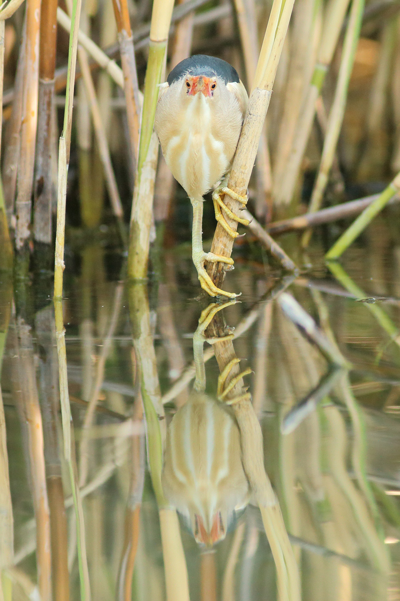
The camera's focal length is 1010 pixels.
Can you tell whether the bird is broader than 3.1 centimetres?
[A] Yes
[B] No
Answer: A
What's the depth of the bird in this frame?
[A] 18.1 centimetres
[B] 8.4 centimetres
[C] 39.3 centimetres
[D] 85.1 centimetres
Answer: D
